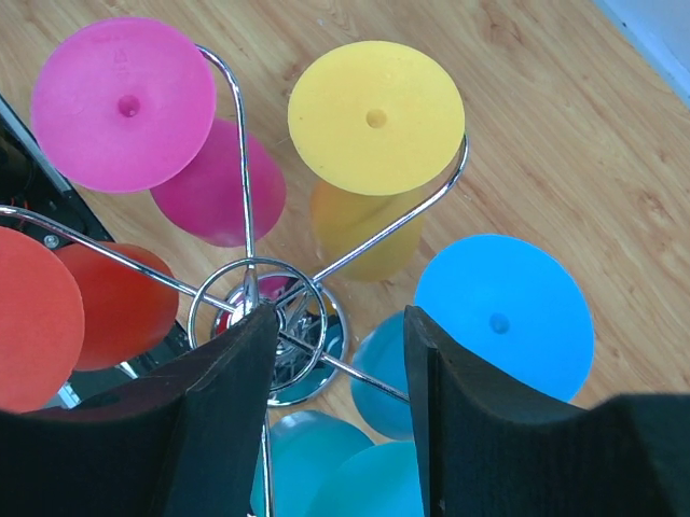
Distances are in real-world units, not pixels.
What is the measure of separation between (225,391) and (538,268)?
0.475 feet

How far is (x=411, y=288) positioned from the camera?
1.742 ft

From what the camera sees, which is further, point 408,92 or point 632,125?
point 632,125

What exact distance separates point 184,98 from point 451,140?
113 mm

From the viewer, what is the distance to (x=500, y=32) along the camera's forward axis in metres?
0.61

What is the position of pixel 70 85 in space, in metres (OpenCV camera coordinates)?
(-0.110, -0.069, 0.186)

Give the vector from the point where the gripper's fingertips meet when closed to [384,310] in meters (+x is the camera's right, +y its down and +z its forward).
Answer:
(0.047, 0.040, 0.374)

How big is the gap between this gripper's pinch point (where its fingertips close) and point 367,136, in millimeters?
85

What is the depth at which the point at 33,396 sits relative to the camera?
0.16 metres

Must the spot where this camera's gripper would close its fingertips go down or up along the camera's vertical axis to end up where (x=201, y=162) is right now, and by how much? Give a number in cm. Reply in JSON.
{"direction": "up", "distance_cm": 6.2}

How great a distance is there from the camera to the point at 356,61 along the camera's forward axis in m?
0.20

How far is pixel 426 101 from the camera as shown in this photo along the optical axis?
0.20m

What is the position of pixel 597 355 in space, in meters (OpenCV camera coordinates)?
(0.302, 0.116, 0.542)

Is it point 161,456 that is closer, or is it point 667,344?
point 161,456

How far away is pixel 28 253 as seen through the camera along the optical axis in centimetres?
16.6

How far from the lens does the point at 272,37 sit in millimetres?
571

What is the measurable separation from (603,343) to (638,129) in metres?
0.30

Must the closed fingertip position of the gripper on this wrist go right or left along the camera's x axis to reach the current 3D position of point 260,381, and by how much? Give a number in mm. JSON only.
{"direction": "left", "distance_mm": 20}

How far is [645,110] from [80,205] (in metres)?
0.72

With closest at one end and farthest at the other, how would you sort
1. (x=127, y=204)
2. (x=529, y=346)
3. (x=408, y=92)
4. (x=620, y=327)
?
(x=529, y=346)
(x=408, y=92)
(x=127, y=204)
(x=620, y=327)

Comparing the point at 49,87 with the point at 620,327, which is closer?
the point at 49,87

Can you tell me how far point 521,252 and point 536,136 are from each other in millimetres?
459

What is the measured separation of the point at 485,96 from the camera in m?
0.59

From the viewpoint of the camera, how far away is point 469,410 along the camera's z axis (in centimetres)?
6.9

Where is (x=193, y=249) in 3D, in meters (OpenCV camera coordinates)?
(-0.165, -0.010, 0.511)

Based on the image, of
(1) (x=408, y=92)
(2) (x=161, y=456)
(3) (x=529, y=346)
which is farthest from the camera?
(1) (x=408, y=92)

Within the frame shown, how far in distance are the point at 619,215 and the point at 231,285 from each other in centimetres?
48.8
